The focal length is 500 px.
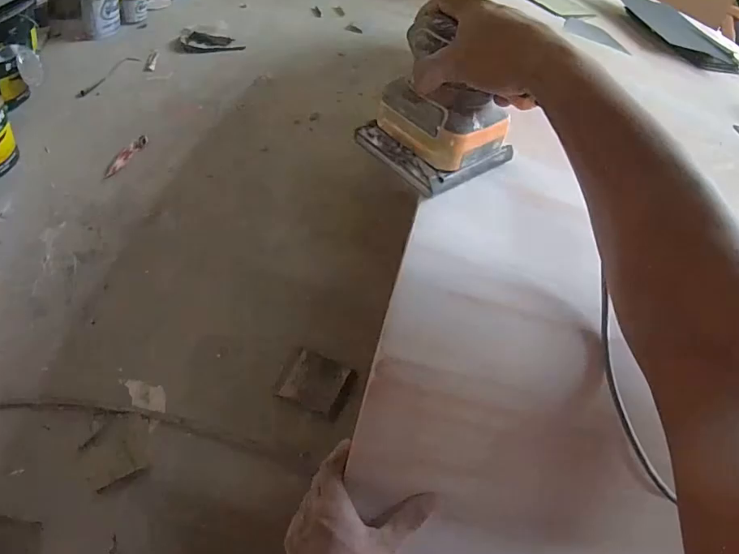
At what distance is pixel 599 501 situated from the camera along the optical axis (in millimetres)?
355

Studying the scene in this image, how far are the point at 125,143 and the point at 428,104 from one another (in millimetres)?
1197

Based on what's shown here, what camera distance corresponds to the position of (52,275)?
96.8 cm

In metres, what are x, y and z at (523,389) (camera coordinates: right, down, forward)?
(0.114, 0.083, 0.352)

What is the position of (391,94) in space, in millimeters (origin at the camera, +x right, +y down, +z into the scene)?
(16, -155, 404)

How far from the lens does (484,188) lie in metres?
0.418

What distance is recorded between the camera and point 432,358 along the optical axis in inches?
14.02

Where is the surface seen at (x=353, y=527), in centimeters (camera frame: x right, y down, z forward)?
(-1.6, 19.9, 36.2)

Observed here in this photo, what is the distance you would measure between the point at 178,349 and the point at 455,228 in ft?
2.373

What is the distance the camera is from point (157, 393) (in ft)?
2.788

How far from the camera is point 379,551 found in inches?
13.90

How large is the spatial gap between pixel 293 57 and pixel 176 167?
700 mm

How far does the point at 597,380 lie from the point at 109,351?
2.849 ft

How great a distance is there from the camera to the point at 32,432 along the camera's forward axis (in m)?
0.724

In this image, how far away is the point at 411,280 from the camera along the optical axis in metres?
0.362

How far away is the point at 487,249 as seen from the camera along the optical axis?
0.375 metres
